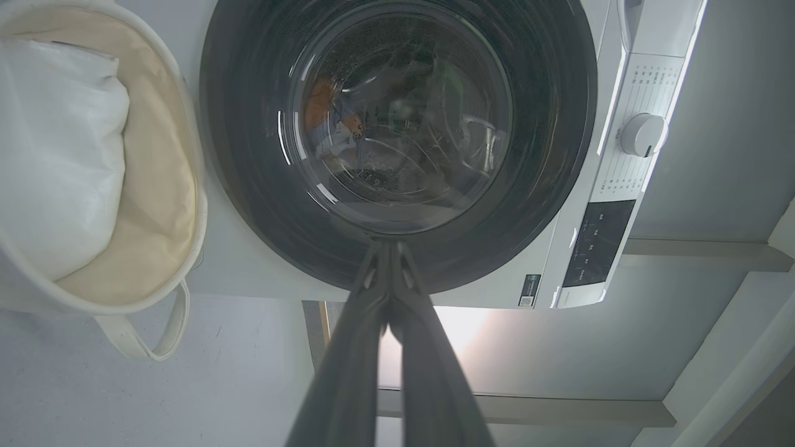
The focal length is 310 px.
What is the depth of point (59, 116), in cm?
34.3
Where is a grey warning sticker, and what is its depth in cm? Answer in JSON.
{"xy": [531, 278], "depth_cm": 50.4}
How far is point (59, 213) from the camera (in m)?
0.349
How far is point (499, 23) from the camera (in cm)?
35.8
